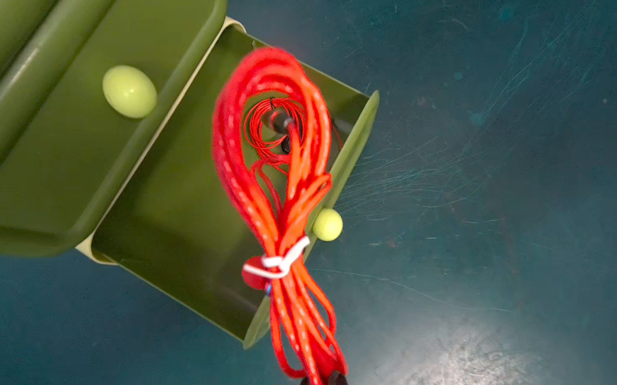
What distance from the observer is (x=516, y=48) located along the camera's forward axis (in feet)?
0.86

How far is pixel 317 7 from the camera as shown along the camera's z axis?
296mm

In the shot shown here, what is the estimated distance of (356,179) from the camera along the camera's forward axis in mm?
248

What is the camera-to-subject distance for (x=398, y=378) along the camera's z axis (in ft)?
0.67

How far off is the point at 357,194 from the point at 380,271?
0.07m

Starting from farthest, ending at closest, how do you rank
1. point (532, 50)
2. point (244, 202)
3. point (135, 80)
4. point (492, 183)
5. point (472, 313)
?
point (532, 50) → point (492, 183) → point (472, 313) → point (135, 80) → point (244, 202)

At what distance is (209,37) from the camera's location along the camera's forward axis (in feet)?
0.61

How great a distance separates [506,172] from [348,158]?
0.16 meters

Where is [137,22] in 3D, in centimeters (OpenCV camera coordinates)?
(-8.3, -7.7, 14.7)

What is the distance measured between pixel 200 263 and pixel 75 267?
0.12m

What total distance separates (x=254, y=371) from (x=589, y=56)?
1.379 ft

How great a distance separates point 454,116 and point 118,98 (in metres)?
0.26

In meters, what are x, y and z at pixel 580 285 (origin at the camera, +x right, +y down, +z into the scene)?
(0.234, 0.074, 0.205)

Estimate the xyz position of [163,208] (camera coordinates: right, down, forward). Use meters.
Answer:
(-0.130, 0.015, 0.257)

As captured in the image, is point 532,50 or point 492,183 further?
point 532,50

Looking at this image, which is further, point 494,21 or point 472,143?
point 494,21

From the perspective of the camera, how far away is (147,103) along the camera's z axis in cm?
15.6

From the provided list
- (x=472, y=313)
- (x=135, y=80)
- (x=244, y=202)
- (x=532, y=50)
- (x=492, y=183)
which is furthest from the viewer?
(x=532, y=50)

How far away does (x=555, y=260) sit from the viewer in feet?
0.69

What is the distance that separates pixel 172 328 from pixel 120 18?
21.1 centimetres

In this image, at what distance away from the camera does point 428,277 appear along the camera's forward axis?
0.22 metres

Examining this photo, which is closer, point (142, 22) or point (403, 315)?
point (142, 22)

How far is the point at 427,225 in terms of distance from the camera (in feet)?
0.76
